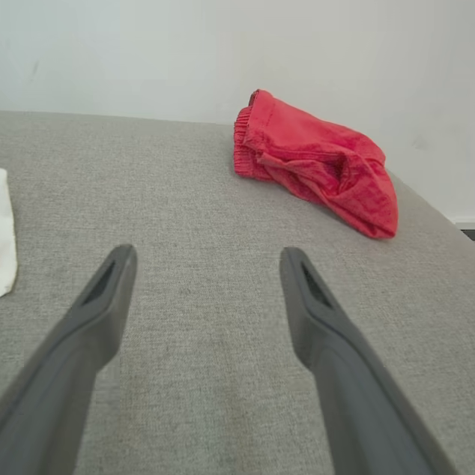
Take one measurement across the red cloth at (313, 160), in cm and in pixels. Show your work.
Physical size ≈ 15.0 cm
Edges: (235, 123), (395, 199)
Size in the image = √((395 − 235)² + (199 − 123)²) = 177 px
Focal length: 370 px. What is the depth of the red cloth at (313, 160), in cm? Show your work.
Distance = focal length × physical size ÷ size in the image = 370 × 15.0 ÷ 177 = 31.4 cm
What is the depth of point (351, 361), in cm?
7.3
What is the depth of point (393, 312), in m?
0.230
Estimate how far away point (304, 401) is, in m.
0.176
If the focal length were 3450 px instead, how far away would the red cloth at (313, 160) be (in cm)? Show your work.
Distance = focal length × physical size ÷ size in the image = 3450 × 15.0 ÷ 177 = 292.4 cm
